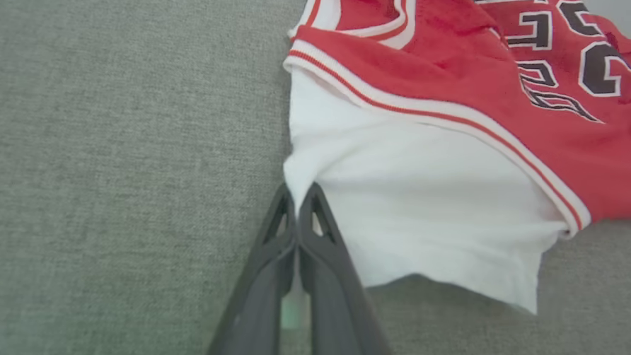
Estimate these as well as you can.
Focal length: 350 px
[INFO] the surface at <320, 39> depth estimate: 16.4 cm
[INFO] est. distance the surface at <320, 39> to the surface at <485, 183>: 9.7 cm
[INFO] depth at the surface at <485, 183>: 14.9 cm
